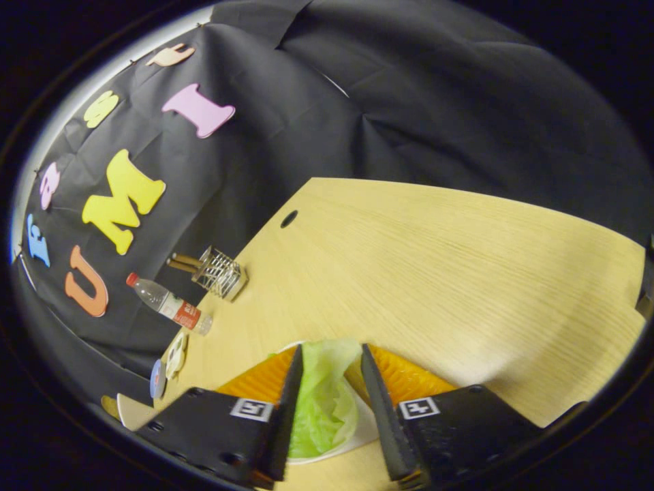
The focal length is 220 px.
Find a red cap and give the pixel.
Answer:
(133, 280)

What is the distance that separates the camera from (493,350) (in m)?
0.087

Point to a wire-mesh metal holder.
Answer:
[220, 273]

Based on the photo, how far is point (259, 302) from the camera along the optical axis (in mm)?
333

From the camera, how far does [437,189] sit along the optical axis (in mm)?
231

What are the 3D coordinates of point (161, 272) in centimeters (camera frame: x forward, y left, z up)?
(66.6, 64.7, -11.5)

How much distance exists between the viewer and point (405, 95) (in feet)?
1.541

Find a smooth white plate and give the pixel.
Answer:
[360, 436]

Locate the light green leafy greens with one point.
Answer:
(323,402)

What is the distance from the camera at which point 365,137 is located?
784 mm

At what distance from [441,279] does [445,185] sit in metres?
0.729

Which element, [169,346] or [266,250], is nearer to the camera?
[266,250]

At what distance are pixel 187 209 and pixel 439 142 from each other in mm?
893

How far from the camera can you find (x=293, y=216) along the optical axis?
1.686 feet

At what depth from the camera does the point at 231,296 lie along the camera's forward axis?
1.375 ft

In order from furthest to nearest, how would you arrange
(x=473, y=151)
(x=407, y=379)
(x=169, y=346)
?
(x=169, y=346) > (x=473, y=151) > (x=407, y=379)

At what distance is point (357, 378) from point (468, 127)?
2.229 ft

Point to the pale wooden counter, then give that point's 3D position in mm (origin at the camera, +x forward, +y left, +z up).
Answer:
(442,273), at (157, -92, -25)

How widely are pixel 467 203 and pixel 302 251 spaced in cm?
25.6

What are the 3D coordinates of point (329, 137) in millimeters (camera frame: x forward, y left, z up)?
(750, -3, 477)

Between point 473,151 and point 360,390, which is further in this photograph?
point 473,151

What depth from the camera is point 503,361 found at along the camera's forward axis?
0.076 metres
